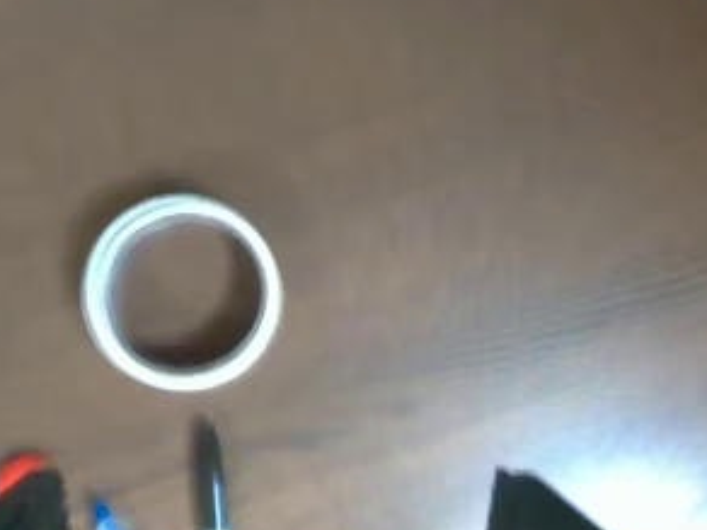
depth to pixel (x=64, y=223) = 15 in
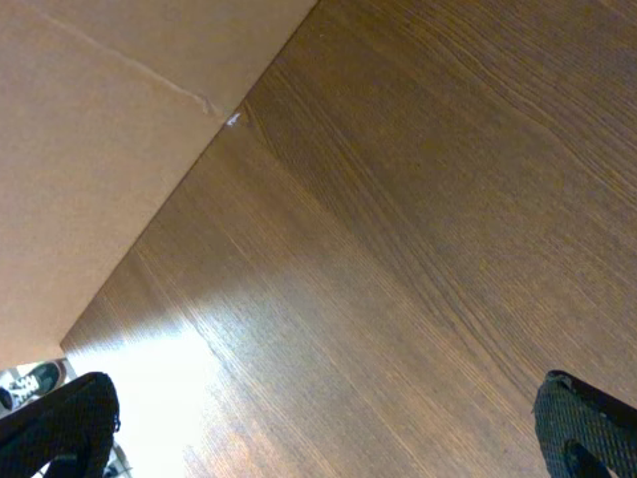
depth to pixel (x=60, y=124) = 14 in
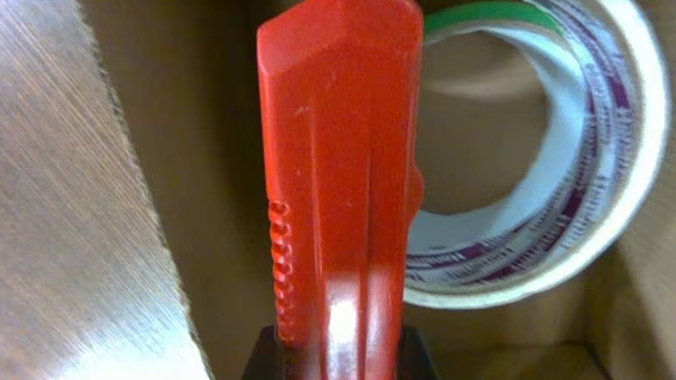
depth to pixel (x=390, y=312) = 3 in
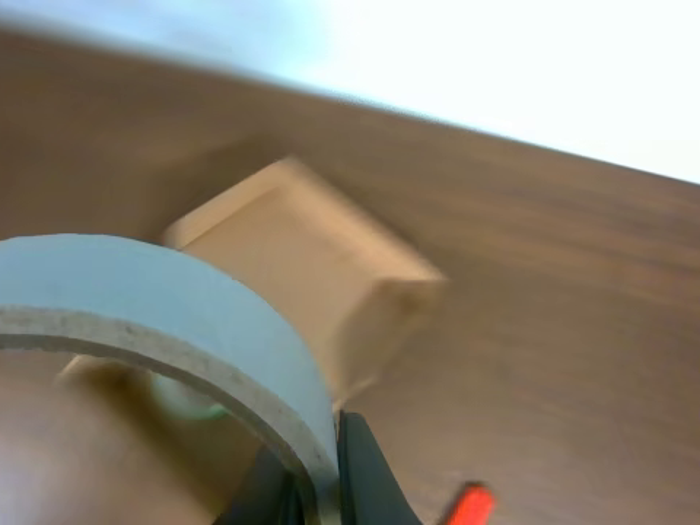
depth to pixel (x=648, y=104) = 18 in
